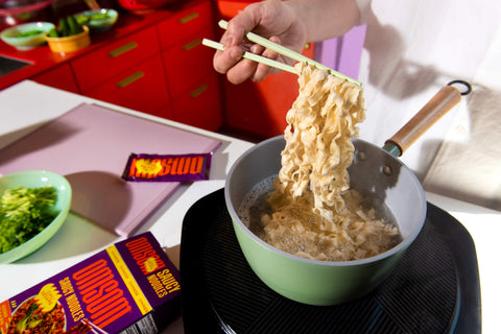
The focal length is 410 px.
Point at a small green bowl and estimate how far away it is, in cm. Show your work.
Location: (97, 19)
Opposite edges: (76, 20), (117, 19)
Size in the image = sqrt((117 - 76)^2 + (20 - 19)^2) = 41 px
Real size: about 11.6 cm
Depth = focal length * real size / size in the image = 410 * 11.6 / 41 = 116.0 cm
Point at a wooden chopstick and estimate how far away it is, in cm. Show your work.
Location: (289, 52)
Opposite edges: (219, 22), (361, 85)
Size in the image = sqrt((361 - 219)^2 + (85 - 22)^2) = 155 px
Real size: about 16.4 cm
Depth = focal length * real size / size in the image = 410 * 16.4 / 155 = 43.4 cm
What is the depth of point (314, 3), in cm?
69.3
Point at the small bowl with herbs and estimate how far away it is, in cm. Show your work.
Location: (68, 36)
Opposite edges: (47, 41), (88, 31)
Size in the image = sqrt((88 - 47)^2 + (41 - 31)^2) = 42 px
Real size: about 10.9 cm
Depth = focal length * real size / size in the image = 410 * 10.9 / 42 = 106.4 cm
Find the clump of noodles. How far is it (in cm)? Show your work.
Location: (324, 177)
Opposite edges: (317, 69), (328, 259)
Size in the image = sqrt((328 - 317)^2 + (259 - 69)^2) = 190 px
Real size: about 20.5 cm
Depth = focal length * real size / size in the image = 410 * 20.5 / 190 = 44.2 cm
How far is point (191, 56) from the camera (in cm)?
149.3
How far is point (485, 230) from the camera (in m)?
0.52
